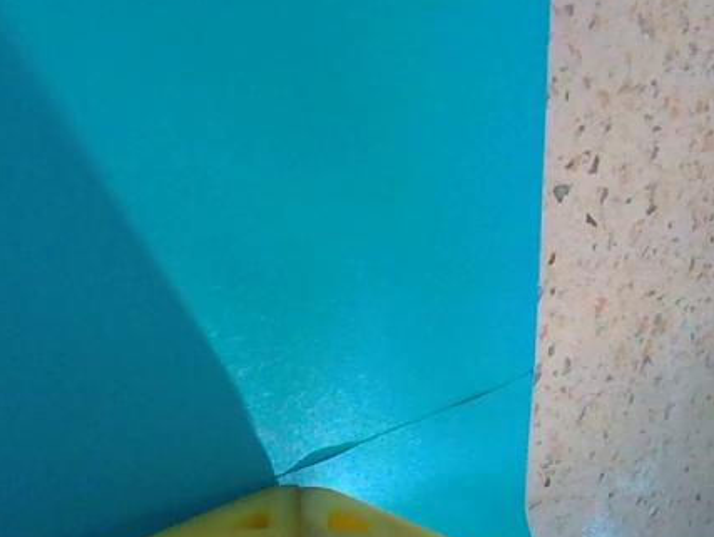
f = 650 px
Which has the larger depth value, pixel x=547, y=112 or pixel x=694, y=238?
pixel x=694, y=238
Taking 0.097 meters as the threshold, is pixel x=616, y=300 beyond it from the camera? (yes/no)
yes
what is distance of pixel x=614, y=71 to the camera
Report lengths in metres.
about 0.118 meters
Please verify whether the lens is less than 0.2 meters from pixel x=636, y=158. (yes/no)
yes
